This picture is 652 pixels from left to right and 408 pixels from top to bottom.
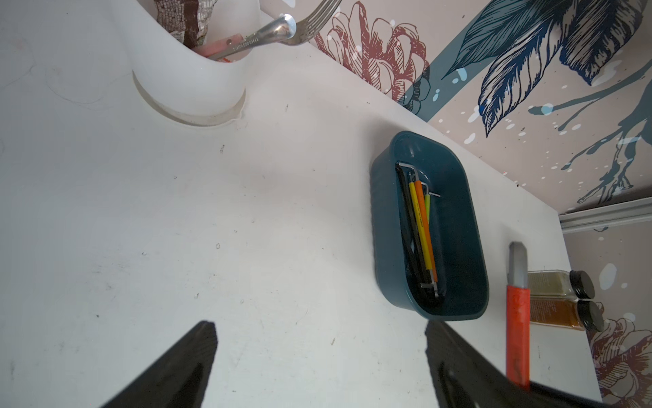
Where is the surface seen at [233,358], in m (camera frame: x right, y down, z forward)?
(-0.087, 0.145, 0.224)

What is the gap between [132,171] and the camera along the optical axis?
0.763 ft

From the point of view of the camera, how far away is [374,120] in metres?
0.42

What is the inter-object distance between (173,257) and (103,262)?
53 millimetres

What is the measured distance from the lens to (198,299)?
0.739ft

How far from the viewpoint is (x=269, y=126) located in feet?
1.05

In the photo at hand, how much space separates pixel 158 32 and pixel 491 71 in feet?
1.65

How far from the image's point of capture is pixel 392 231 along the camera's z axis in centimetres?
29.3

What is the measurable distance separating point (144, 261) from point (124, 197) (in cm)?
6.3

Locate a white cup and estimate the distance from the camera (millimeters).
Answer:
[190, 81], 201 millimeters

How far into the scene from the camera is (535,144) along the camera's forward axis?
527mm

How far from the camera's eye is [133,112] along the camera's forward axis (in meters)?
0.25

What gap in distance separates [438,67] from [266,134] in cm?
34.2

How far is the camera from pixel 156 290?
0.21m

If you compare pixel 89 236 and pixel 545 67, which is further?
pixel 545 67

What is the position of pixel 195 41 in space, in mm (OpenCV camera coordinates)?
(-122, -142, 219)

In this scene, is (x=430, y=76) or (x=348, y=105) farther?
(x=430, y=76)

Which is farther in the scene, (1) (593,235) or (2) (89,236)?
(1) (593,235)
